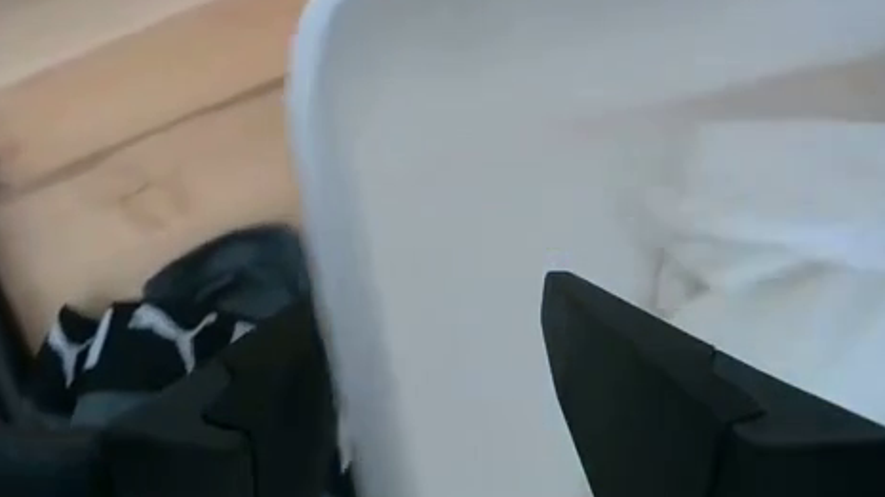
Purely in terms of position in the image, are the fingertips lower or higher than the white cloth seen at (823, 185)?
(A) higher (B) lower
(B)
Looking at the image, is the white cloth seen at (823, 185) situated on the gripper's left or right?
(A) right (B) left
(A)
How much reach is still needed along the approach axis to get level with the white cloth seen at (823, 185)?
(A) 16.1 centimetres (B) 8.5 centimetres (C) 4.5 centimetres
(A)
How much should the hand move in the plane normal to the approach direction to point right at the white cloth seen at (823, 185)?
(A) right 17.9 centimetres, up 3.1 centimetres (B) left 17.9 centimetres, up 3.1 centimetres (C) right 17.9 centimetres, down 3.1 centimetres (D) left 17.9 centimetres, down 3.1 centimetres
(C)
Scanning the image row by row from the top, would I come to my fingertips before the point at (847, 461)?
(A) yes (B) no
(A)
